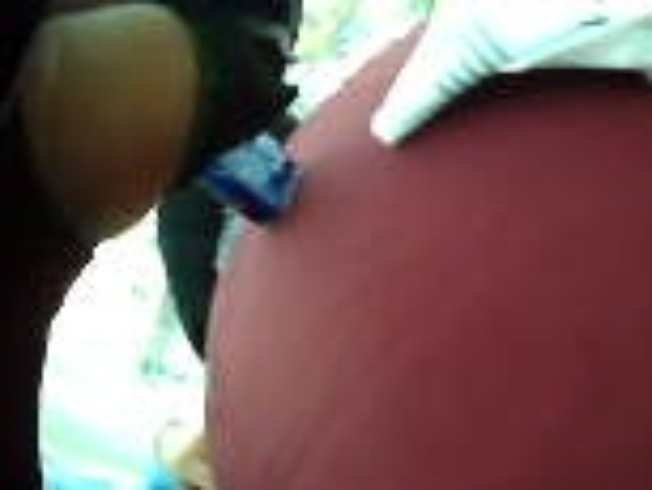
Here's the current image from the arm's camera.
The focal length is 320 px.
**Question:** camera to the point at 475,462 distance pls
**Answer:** 3.5 inches

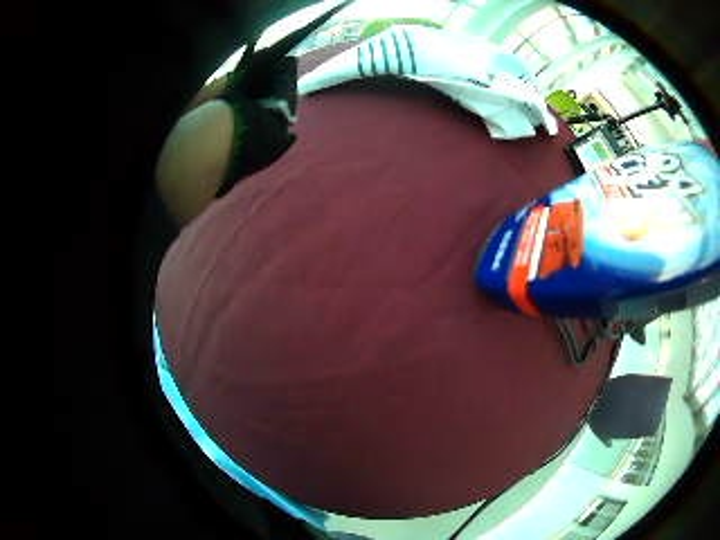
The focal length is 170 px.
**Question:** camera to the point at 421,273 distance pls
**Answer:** 3.7 inches

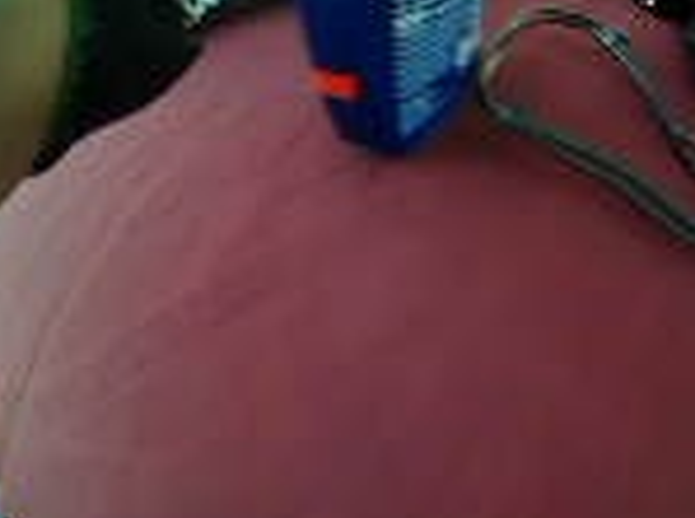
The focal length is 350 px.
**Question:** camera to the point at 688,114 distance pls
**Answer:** 5.5 inches

